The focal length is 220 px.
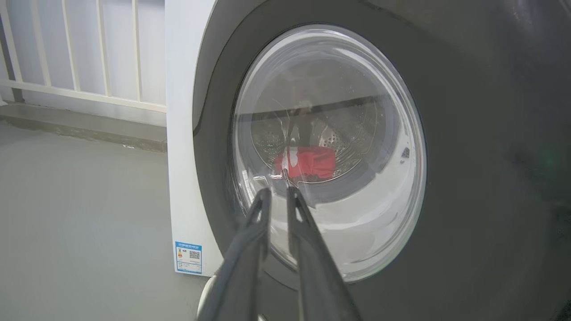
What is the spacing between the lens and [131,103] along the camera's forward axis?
40.79 inches

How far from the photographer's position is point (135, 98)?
103.8 centimetres

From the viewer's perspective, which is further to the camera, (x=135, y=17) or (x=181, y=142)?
(x=135, y=17)

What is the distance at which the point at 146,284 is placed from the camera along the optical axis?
1.746ft

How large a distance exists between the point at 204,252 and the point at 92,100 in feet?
3.472

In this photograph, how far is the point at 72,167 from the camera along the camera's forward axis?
895 millimetres

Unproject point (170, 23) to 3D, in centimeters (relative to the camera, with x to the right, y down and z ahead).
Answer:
(-17.9, -20.7, 33.1)

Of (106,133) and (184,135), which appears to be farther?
(106,133)

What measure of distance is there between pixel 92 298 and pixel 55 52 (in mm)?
1125

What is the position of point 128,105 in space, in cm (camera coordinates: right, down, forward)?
(-77.3, -24.4, 104.7)

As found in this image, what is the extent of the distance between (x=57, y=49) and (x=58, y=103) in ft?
0.967

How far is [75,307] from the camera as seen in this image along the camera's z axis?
445 millimetres

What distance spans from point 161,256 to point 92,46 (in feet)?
3.250

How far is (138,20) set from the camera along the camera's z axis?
2.904 ft

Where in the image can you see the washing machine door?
(469, 178)

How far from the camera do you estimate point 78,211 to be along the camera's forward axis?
69.0cm

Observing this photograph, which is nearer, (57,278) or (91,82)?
(57,278)

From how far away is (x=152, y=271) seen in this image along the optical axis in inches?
22.20
